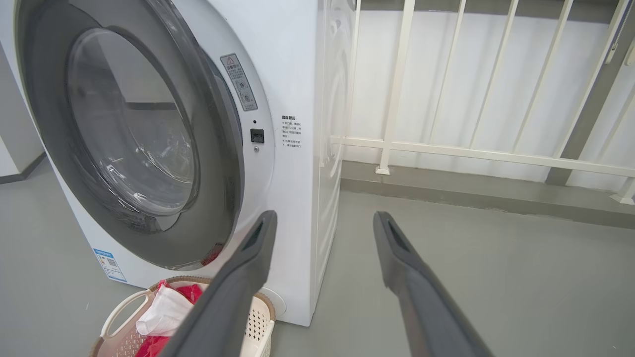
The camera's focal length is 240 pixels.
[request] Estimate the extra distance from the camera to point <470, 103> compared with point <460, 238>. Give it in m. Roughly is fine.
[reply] 0.2
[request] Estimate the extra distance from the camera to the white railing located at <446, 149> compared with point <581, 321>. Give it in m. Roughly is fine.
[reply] 0.6
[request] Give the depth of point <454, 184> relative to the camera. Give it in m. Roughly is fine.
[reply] 1.2
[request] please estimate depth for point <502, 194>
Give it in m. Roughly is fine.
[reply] 1.2
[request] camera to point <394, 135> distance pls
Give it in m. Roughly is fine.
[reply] 1.4
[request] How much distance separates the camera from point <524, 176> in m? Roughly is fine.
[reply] 1.3
